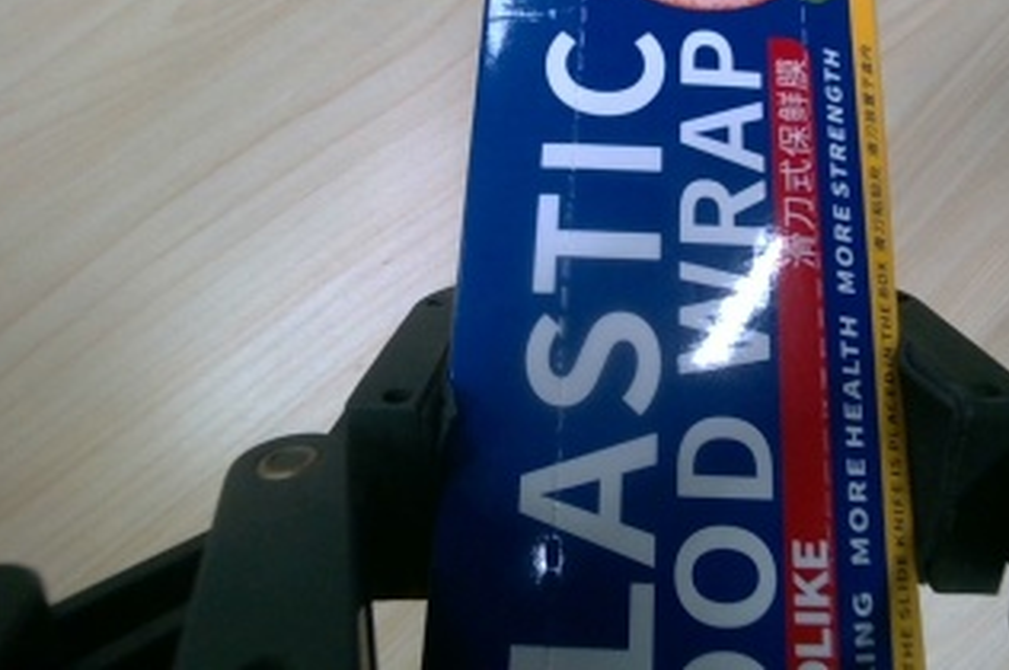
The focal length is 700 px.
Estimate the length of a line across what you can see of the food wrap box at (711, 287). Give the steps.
Actual span ≈ 5.3 cm
Edges: (461, 287), (892, 287)
Span in the image = 892 - 461 = 431 px
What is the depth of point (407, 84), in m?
0.248
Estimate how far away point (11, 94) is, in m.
0.221
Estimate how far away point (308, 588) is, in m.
0.053
